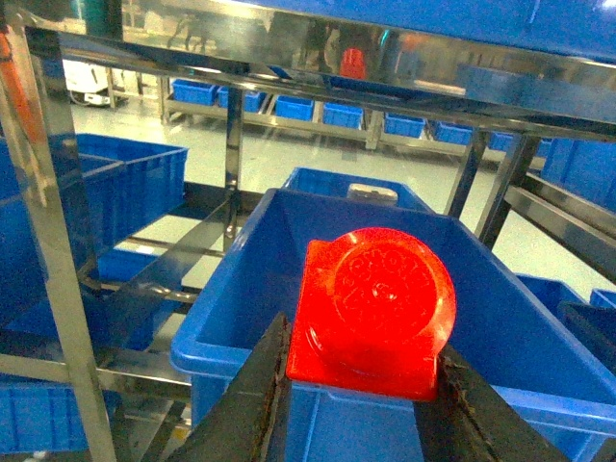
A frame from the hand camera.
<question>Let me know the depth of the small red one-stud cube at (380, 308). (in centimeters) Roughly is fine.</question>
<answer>7 cm</answer>
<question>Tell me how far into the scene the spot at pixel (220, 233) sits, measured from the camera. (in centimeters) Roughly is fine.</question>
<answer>106 cm</answer>
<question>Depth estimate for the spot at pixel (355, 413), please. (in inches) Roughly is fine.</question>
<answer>11 in</answer>
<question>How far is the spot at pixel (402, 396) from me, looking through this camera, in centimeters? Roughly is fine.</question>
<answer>8 cm</answer>
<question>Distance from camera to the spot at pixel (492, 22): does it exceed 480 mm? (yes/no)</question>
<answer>no</answer>
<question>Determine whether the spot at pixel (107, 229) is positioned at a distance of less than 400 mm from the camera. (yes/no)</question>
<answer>no</answer>
